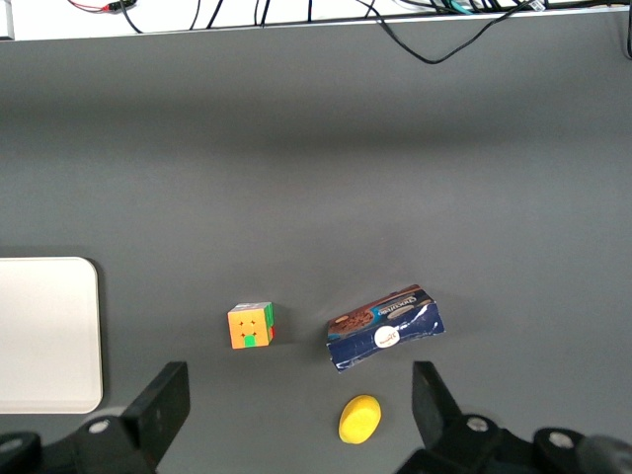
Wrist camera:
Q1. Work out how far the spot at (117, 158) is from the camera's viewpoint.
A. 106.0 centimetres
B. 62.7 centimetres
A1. B.

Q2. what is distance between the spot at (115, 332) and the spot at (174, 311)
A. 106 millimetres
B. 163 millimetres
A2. A.

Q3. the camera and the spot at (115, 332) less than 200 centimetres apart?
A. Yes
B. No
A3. A.

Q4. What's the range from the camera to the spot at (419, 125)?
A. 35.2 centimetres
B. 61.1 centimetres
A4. B.

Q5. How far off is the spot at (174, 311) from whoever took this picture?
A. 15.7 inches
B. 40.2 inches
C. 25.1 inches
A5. C.

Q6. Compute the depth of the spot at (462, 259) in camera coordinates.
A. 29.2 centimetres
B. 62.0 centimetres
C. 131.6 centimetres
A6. B.

